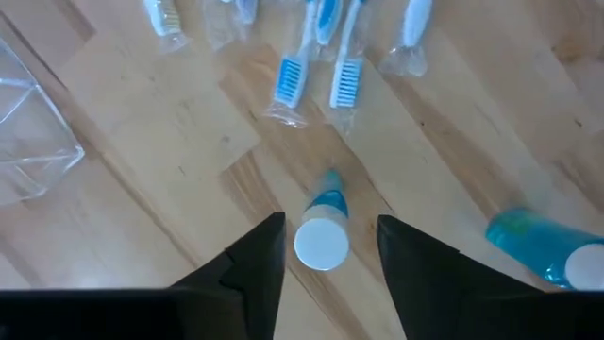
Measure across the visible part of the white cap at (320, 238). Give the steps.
True size ~ 2.2 cm
Edges: (294, 238), (347, 238)
Size in the image = 347 - 294 = 53 px
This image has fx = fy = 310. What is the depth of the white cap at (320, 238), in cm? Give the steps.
Depth = focal length * true size / size in the image = 310 * 2.2 / 53 = 12.9 cm
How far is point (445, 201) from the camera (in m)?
0.21
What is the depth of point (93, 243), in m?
0.24
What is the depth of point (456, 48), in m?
0.20
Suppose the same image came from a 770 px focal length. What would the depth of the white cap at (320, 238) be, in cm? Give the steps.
Depth = focal length * true size / size in the image = 770 * 2.2 / 53 = 32.0 cm
